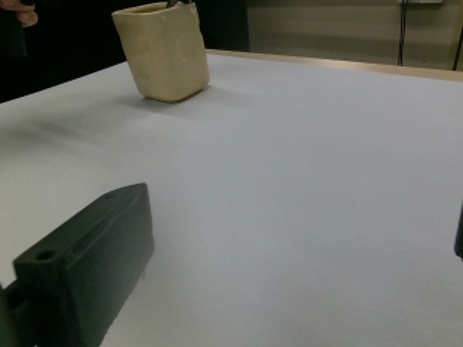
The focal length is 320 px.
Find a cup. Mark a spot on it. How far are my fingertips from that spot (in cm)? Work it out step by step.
Where the fingertips would meet: pixel (299, 191), depth ≈ 11.2 cm
Cup: pixel (158, 31), depth ≈ 35.6 cm
Forward = object depth − fingertip depth = 35.6 − 11.2 = 24.4 cm
Right of the fingertips ≈ -14.1 cm
Down from the fingertips ≈ -16.8 cm
Straight-line distance = √(forward² + right² + down²) = √(24.4² + (-14.1)² + (-16.8)²) = 32.8 cm
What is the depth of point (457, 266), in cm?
16.9
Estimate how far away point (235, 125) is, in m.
0.339
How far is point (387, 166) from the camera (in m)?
0.249
